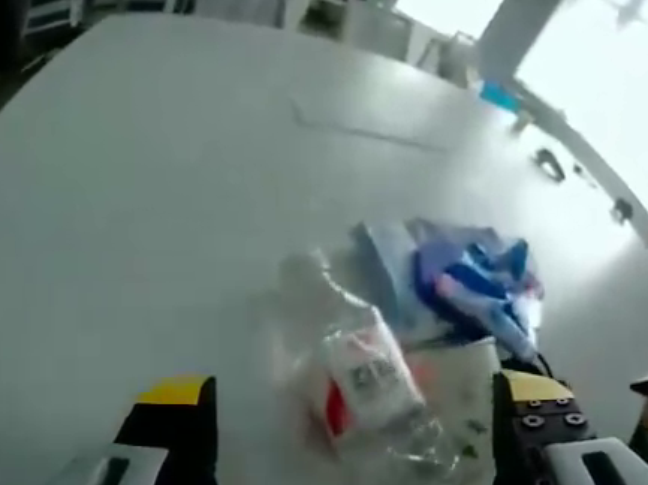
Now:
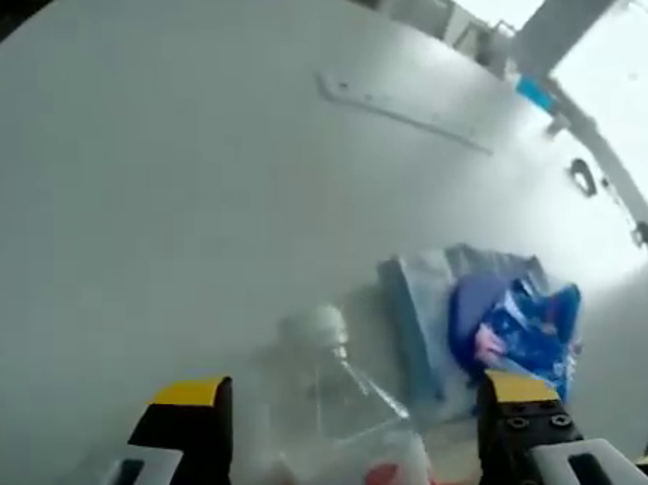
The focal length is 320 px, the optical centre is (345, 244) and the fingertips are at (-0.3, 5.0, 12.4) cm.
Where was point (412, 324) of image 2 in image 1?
[381, 272]
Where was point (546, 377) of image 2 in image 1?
[504, 309]
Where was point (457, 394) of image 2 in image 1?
[424, 325]
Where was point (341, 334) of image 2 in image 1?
[325, 263]
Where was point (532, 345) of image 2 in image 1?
[489, 287]
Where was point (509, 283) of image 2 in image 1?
[466, 246]
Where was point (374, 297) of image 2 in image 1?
[352, 258]
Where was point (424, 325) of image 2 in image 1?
[392, 274]
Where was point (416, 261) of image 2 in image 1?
[382, 231]
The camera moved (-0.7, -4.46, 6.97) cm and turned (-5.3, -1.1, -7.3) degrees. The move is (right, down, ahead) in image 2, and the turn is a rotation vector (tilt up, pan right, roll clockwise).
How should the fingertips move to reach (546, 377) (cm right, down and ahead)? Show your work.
Match in image 1: (504, 309)
Lens distortion: too large to triangulate
Depth ≈ 16.1 cm
Right of the camera ≈ 12.9 cm
Down from the camera ≈ 8.5 cm
From the fingertips = (right, down, depth) − fingertips = (12.9, 8.5, 16.1) − (-0.3, 5.0, 12.4) = (13.2, 3.5, 3.7) cm
Would closing now pinch that exact spot? no
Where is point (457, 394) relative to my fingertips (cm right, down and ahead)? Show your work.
Match in image 1: (424, 325)
Lens distortion: too large to triangulate
Depth ≈ 17.8 cm
Right of the camera ≈ 7.1 cm
Down from the camera ≈ 9.5 cm
From the fingertips = (right, down, depth) − fingertips = (7.1, 9.5, 17.8) − (-0.3, 5.0, 12.4) = (7.4, 4.5, 5.4) cm
Would closing now pinch that exact spot? no
